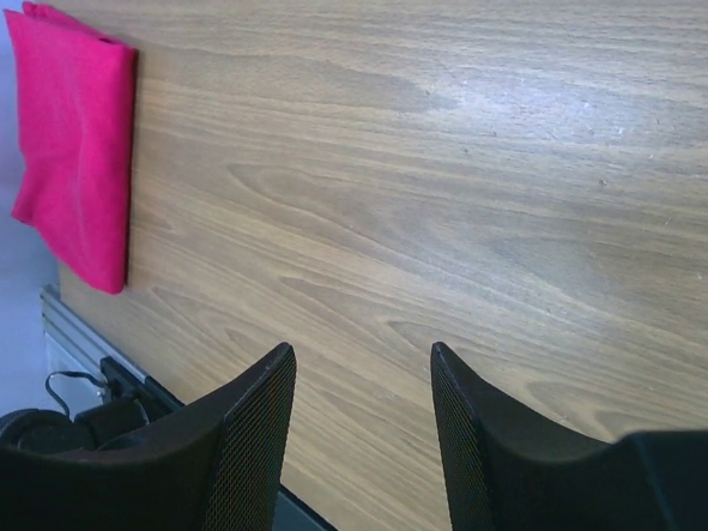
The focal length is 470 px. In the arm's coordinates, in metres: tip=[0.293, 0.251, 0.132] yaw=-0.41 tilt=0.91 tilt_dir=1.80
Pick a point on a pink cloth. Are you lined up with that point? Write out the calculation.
Pink cloth: at (73, 71)
Where the gripper would land if it went straight down: (507, 293)
Offset right in the image ≈ -0.395 m
Offset up in the image ≈ 0.164 m
Image right, in the arm's axes = (cos(yaw), sin(yaw)) = (cos(-0.41), sin(-0.41)) = (0.917, -0.399)
Image up, in the arm's axes = (-sin(yaw), cos(yaw)) = (0.399, 0.917)
Move = offset right × image right + offset up × image up = -0.395 × (0.917, -0.399) + 0.164 × (0.399, 0.917) = (-0.297, 0.308) m
Goal = tip + move = (0.293, 0.251) + (-0.297, 0.308) = (-0.004, 0.559) m
Distance to move = √((-0.297)² + 0.308²) = 0.428 m
Lined up (within 0.02 m)? 0.428 ≥ 0.02, so no
